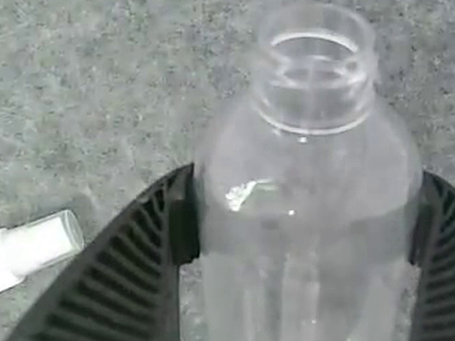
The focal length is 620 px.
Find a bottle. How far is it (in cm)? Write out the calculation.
Location: (308, 172)
Endpoints: (201, 211), (415, 211)
Span in pixels = 415 - 201 = 214 px
Real span: about 4.3 cm
Distance = focal length * real span / span in pixels = 620 * 4.3 / 214 = 12.5 cm
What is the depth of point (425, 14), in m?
0.279
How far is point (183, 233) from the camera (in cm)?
12.3
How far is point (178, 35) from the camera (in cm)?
27.4
